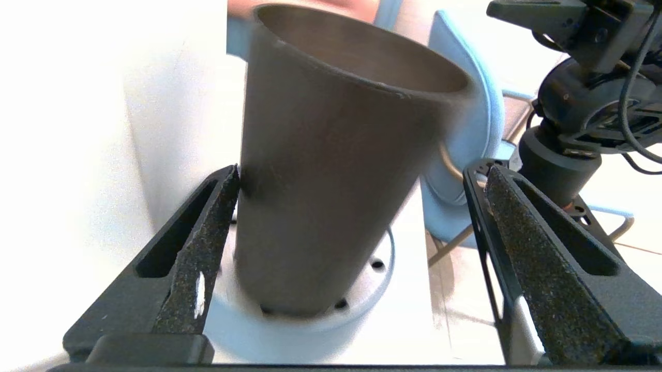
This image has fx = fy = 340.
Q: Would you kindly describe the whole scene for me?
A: A dark, tapered, cup-like container is in view between the two black gripper fingers, above a pale round object on a white surface. Behind it are light blue seat-like shapes with metal legs, and black robotic-looking equipment with a cable stands at the upper right.
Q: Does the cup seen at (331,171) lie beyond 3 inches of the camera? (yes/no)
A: Yes
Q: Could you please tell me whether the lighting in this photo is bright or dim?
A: The lighting is very bright, with the white areas looking washed out.
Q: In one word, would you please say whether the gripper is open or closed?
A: Open
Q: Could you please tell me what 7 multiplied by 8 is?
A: It is 56.
